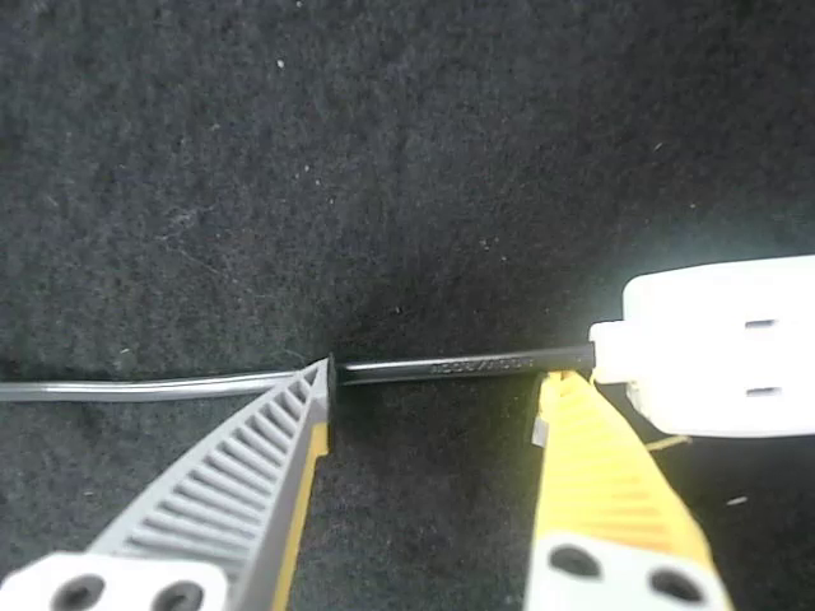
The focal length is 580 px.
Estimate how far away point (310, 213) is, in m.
0.12
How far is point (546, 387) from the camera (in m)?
0.11
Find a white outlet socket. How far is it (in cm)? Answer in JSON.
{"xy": [713, 345], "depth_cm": 9.6}
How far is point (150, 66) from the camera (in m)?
0.12
